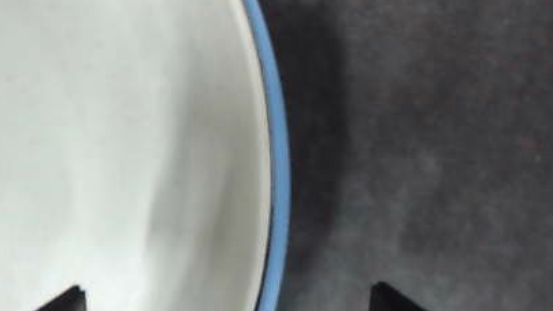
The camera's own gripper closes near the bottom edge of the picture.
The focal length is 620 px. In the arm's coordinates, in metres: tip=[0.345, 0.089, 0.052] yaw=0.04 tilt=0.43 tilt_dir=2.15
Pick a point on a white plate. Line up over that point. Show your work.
White plate: pixel (28, 93)
Spot straight below the gripper: (235, 300)
Error right in the picture ~ -0.055 m
Error up in the picture ~ 0.043 m
Picture right, in the arm's axes = (cos(yaw), sin(yaw)) = (cos(0.04), sin(0.04)) = (0.999, 0.040)
Picture up, in the arm's axes = (-sin(yaw), cos(yaw)) = (-0.040, 0.999)
Move = error right * picture right + error up * picture up = -0.055 * (0.999, 0.040) + 0.043 * (-0.040, 0.999) = (-0.057, 0.041) m
New position = tip + move = (0.345, 0.089) + (-0.057, 0.041) = (0.288, 0.130) m
Distance to move = sqrt((-0.057)**2 + 0.041**2) = 0.070 m
Lined up already (within 0.02 m)? 0.070 >= 0.02, so no
